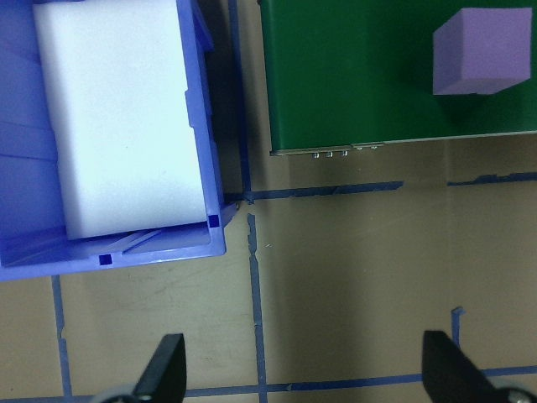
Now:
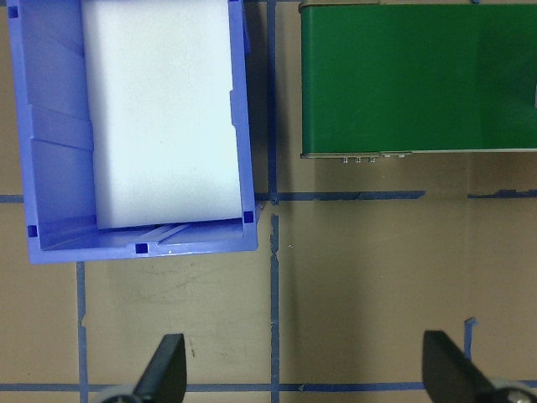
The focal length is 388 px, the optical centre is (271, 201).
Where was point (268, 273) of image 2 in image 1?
[247, 274]
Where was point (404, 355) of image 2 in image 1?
[391, 349]
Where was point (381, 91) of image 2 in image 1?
[348, 81]
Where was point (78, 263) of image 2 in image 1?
[52, 276]
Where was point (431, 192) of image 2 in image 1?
[410, 182]
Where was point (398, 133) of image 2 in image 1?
[369, 123]
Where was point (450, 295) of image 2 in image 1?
[435, 285]
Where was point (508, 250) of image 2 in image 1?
[491, 236]
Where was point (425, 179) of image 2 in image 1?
[403, 168]
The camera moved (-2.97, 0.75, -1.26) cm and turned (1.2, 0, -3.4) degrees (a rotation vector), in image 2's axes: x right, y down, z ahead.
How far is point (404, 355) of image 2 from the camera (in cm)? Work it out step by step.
Same point in image 1: (391, 349)
Lens distortion: small
Corrected for the turn = (391, 349) rotated by (-1.2, 0, 3.4) degrees = (383, 365)
Parallax in x = 383 - 404 = -21 px
Pixels from centre = 383 - 271 = 112 px
Depth = (focal length · move right - pixels from centre · move ahead) / parallax = (388 · (-2.97) - 112 · (-1.26)) / (-21) = (-1152.36 - (-141.12)) / (-21) = -1011.24 / (-21) = 48.2 cm
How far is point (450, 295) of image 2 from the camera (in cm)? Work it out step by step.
Same point in image 1: (435, 285)
Lens distortion: small
Corrected for the turn = (435, 285) rotated by (-1.2, 0, 3.4) degrees = (430, 303)
Parallax in x = 430 - 450 = -20 px
Pixels from centre = 430 - 271 = 159 px
Depth = (focal length · move right - pixels from centre · move ahead) / parallax = (388 · (-2.97) - 159 · (-1.26)) / (-20) = (-1152.36 - (-200.34)) / (-20) = -952.02 / (-20) = 47.6 cm
